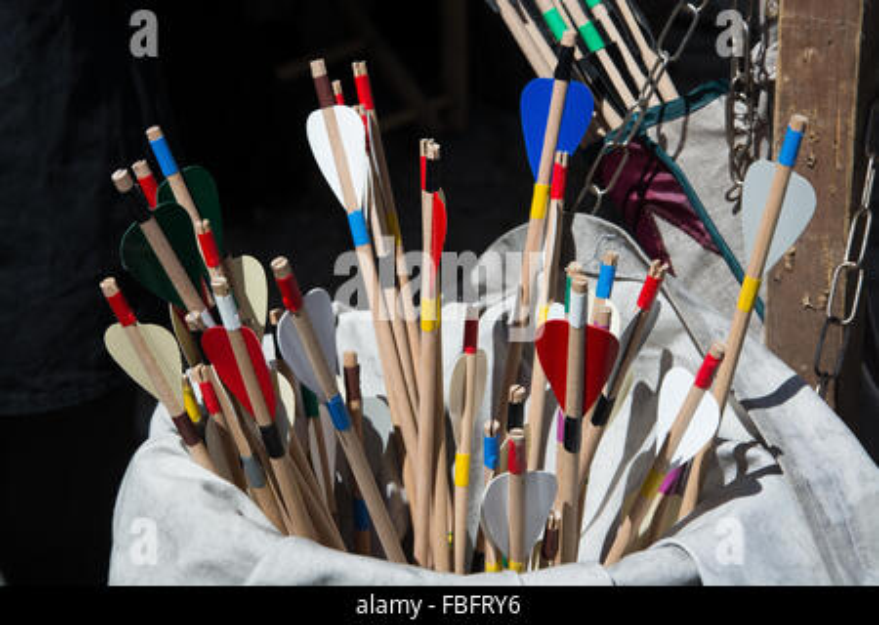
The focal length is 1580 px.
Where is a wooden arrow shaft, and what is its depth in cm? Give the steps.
Pixel: (745, 311)
Endpoints: (686, 514), (799, 116)
Span in the image = sqrt((799 - 686)^2 + (514 - 116)^2) = 414 px
Actual span ≈ 23.9 cm
Distance from the camera = focal length * actual span / span in the image = 1580 * 23.9 / 414 = 91.2 cm
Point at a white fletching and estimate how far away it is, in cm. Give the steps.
Pixel: (323, 336)
Endpoints: (305, 385), (315, 290)
Span in the image = sqrt((315 - 305)^2 + (385 - 290)^2) = 96 px
Actual span ≈ 5.9 cm
Distance from the camera = focal length * actual span / span in the image = 1580 * 5.9 / 96 = 97.1 cm
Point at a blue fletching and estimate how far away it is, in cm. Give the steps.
Pixel: (542, 112)
Endpoints: (528, 161), (579, 83)
Span in the image = sqrt((579 - 528)^2 + (161 - 83)^2) = 93 px
Actual span ≈ 6.0 cm
Distance from the camera = focal length * actual span / span in the image = 1580 * 6.0 / 93 = 101.9 cm
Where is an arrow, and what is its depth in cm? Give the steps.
Pixel: (350, 196)
Endpoints: (319, 59), (417, 493)
Span in the image = sqrt((417 - 319)^2 + (493 - 59)^2) = 445 px
Actual span ≈ 27.9 cm
Distance from the camera = focal length * actual span / span in the image = 1580 * 27.9 / 445 = 99.1 cm
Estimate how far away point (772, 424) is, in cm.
98.8
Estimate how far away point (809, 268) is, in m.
1.121
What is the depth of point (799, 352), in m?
1.146
